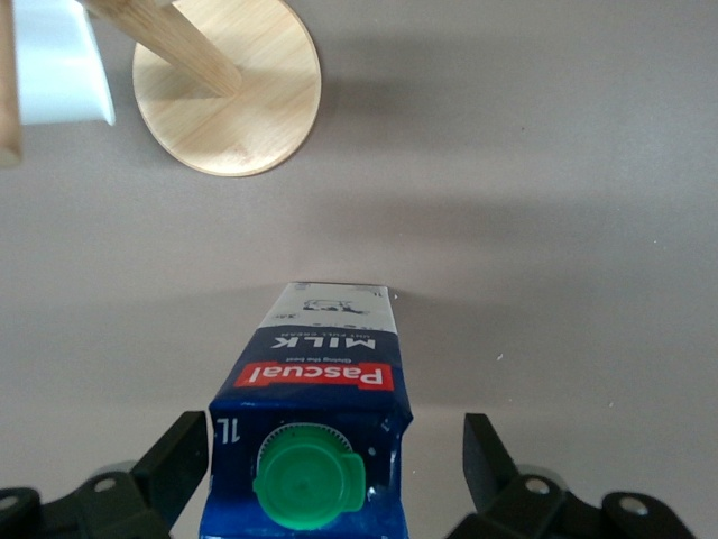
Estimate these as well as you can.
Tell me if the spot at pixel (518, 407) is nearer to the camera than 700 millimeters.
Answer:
Yes.
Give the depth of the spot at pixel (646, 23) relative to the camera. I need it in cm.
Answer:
Estimated at 29.6 centimeters.
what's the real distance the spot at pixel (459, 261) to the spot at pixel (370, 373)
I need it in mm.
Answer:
I'd say 180 millimeters.
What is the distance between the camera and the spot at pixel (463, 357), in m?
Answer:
The camera is 0.343 meters from the spot at pixel (463, 357).
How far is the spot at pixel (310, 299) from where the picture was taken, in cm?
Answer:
I'd say 27.9 centimeters.
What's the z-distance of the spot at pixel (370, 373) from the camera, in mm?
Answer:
Roughly 169 millimeters from the viewpoint.
